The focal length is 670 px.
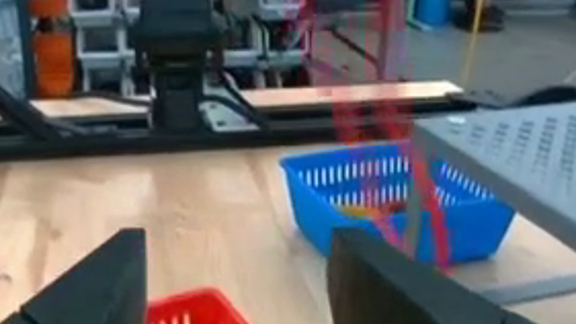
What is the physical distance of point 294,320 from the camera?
446 millimetres

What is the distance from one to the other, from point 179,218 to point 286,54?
6.038 ft

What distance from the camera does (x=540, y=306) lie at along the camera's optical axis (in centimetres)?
48.5

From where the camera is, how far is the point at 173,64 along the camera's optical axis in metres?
0.66

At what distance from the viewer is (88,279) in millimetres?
80

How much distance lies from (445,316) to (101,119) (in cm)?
66.8

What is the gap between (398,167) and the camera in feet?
1.92

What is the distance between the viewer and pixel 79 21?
2141 millimetres

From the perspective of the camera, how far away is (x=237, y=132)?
692 millimetres

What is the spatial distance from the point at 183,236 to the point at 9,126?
0.26m

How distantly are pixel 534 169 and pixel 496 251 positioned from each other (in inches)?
8.09

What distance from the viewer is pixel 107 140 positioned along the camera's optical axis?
655 mm

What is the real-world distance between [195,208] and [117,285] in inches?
19.74

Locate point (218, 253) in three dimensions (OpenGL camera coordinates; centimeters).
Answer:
(-5.6, -7.0, -51.4)

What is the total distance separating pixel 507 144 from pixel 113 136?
1.330 ft

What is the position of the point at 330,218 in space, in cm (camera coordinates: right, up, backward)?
(2.7, -3.9, -48.0)

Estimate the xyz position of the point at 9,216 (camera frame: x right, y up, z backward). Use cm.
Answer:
(-23.9, -4.7, -53.8)

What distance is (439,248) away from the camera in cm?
49.8
